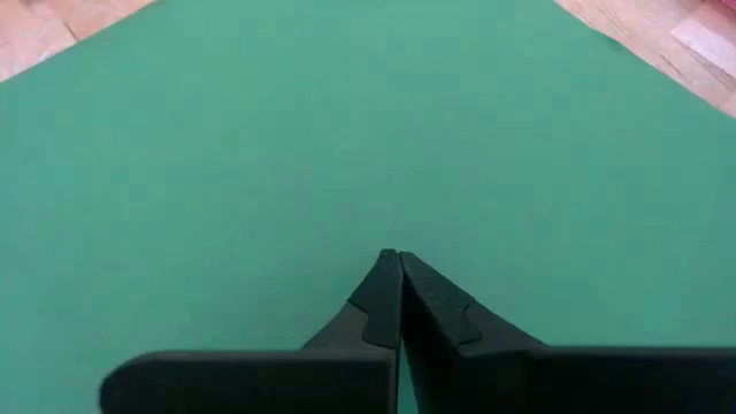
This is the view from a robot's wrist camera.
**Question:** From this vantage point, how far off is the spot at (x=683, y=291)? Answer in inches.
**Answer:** About 4.5 in

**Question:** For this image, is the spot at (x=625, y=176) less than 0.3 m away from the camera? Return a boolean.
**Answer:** True

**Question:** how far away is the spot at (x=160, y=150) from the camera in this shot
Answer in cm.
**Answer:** About 13.2 cm

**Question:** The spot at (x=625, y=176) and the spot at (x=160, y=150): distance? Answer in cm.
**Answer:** About 16.1 cm

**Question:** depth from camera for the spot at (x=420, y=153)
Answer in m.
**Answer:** About 0.131 m

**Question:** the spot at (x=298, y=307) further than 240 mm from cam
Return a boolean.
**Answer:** False

